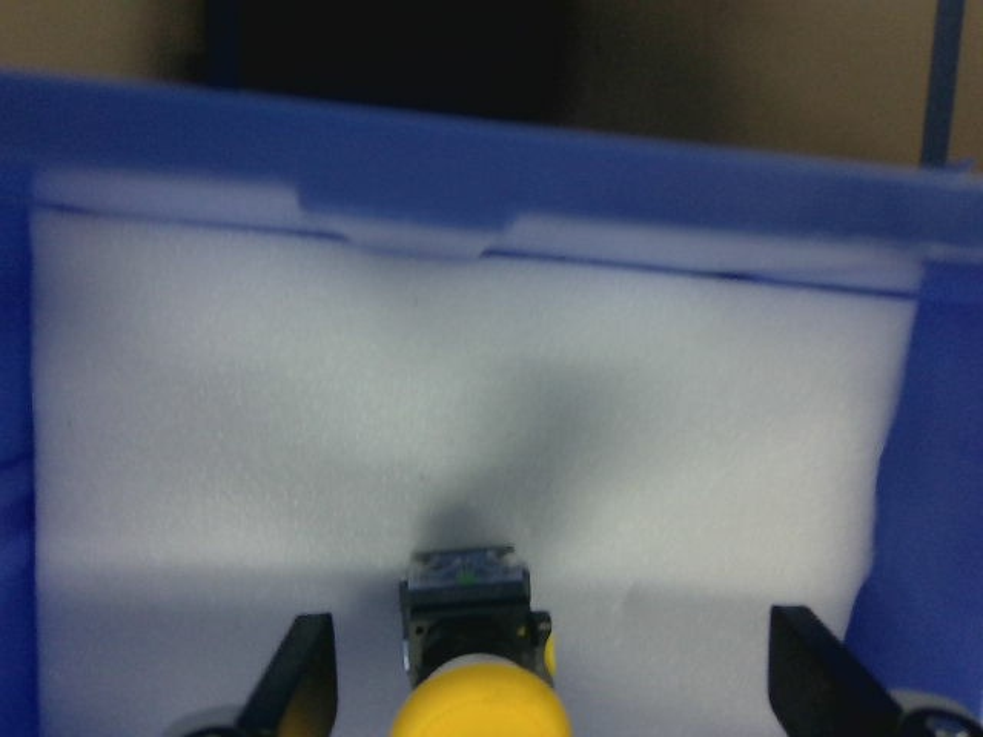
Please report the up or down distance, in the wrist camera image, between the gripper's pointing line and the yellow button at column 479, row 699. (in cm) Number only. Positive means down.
1.8
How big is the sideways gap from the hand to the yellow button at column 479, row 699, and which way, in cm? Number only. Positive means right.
-1.5
